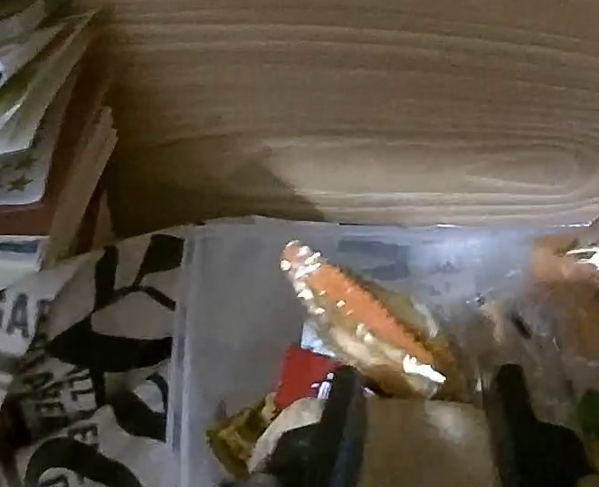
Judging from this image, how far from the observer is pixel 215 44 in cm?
22.6

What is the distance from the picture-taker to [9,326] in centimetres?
15.0

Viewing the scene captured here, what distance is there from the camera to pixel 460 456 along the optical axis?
12.0 centimetres

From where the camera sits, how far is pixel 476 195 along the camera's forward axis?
0.945ft

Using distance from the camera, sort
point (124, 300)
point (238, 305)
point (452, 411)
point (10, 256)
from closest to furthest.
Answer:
1. point (452, 411)
2. point (10, 256)
3. point (238, 305)
4. point (124, 300)

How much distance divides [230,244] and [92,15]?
4.27 inches

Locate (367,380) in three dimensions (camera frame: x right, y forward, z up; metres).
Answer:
(0.016, 0.135, -0.034)

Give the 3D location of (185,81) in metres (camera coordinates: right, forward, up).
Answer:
(-0.053, 0.236, 0.070)

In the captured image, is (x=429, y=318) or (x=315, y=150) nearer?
(x=429, y=318)

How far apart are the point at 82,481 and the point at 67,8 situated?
0.591ft

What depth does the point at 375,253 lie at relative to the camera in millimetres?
283

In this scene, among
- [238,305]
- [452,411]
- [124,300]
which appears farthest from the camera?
[124,300]

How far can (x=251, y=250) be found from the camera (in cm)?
19.5

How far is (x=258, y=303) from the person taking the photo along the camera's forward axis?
0.185 m

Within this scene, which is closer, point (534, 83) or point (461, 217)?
point (534, 83)

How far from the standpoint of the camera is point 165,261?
20.9 cm

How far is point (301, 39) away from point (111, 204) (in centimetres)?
12.6

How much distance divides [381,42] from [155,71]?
0.327 feet

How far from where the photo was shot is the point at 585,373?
0.516 ft

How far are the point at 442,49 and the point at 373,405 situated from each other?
169mm

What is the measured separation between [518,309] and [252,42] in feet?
0.500

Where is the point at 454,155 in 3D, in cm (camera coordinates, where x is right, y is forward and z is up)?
(7.8, 27.1, 4.5)

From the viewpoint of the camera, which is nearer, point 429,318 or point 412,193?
point 429,318
